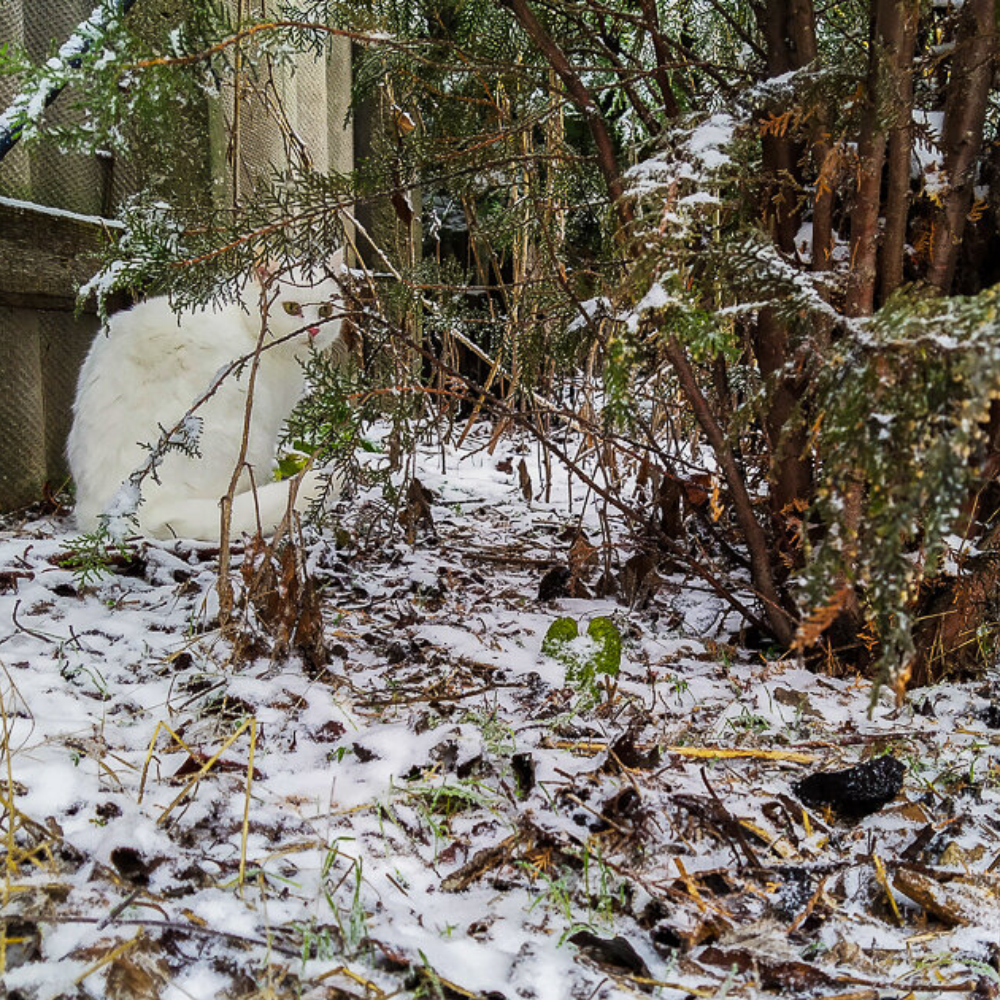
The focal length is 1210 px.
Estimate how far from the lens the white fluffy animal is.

1.367 m

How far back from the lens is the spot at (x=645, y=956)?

0.762 m

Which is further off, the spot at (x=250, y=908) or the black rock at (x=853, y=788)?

the black rock at (x=853, y=788)

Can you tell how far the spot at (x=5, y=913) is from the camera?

0.719 m

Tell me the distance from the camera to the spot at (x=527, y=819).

0.860 m

